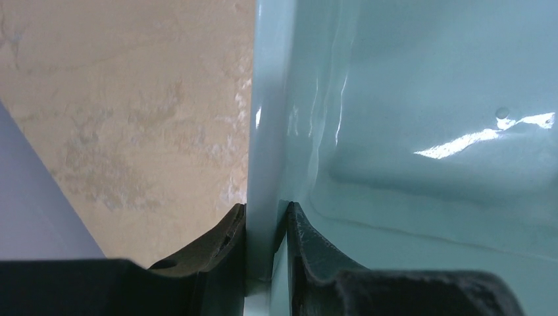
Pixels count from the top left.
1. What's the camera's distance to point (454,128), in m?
I'd estimate 0.209 m.
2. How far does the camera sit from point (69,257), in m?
It's roughly 0.364 m from the lens.
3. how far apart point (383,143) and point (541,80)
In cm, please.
Somewhere around 10.7 cm.
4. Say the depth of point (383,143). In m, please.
I'd say 0.224 m.
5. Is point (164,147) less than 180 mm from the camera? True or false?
false
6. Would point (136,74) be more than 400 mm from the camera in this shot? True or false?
false
